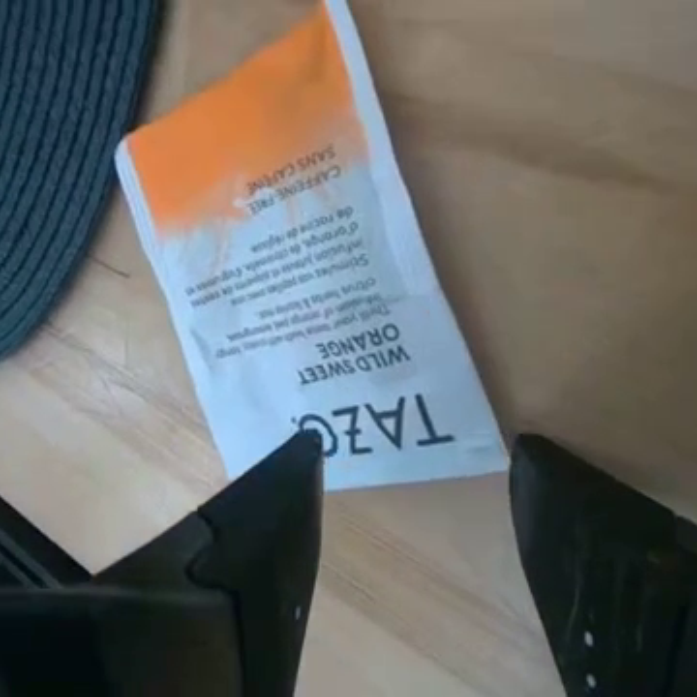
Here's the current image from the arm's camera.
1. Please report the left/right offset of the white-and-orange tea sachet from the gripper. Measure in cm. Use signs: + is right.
-2.1
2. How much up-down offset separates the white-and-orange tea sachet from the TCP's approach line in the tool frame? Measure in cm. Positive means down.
-2.8
